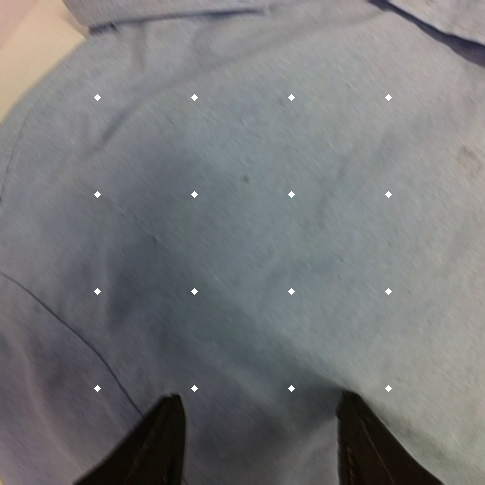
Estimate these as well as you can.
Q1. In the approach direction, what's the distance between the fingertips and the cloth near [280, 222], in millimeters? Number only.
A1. 36

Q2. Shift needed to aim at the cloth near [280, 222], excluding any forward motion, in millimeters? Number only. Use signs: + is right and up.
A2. 6, 46

